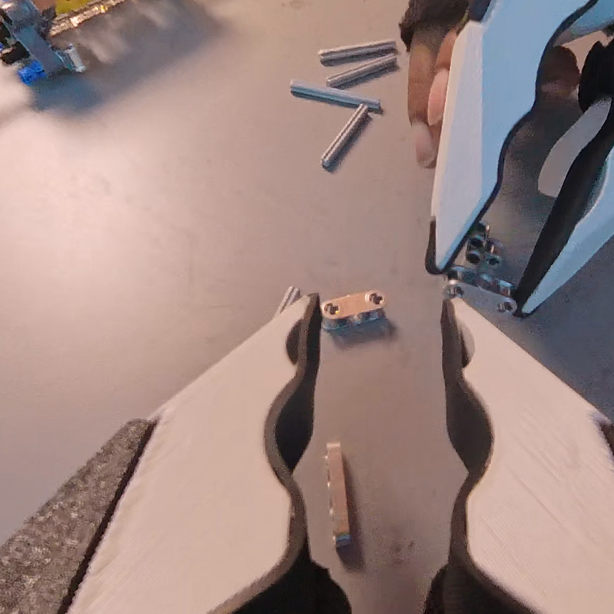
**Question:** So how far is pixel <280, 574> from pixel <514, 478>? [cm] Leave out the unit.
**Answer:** 3.6

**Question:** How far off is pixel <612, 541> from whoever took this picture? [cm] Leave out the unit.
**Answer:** 6.7

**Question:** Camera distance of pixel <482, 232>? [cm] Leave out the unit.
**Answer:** 21.9

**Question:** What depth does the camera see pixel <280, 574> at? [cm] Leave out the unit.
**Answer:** 6.8

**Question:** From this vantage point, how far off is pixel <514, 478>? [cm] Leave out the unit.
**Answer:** 7.9

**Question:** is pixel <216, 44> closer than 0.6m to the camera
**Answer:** yes

